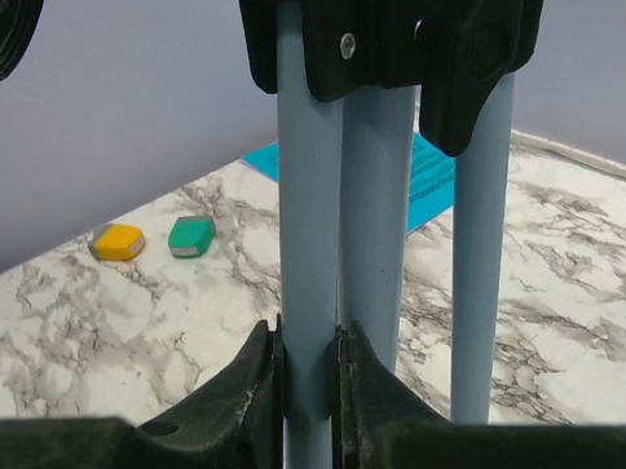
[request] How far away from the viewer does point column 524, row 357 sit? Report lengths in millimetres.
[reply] 398 mm
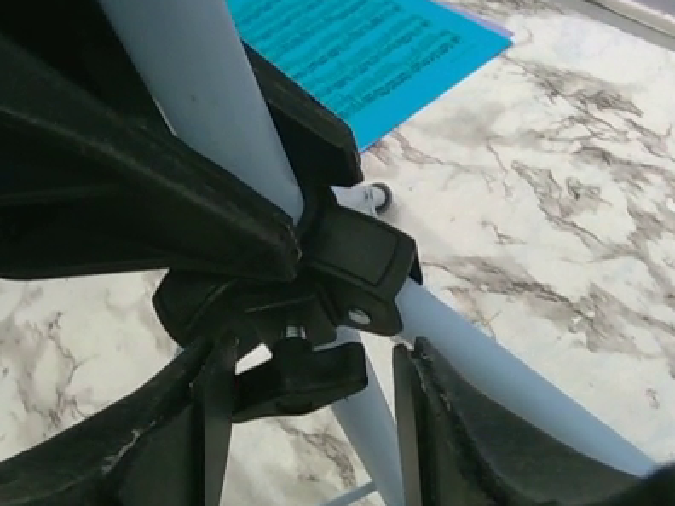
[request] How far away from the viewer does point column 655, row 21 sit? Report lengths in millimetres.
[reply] 540 mm
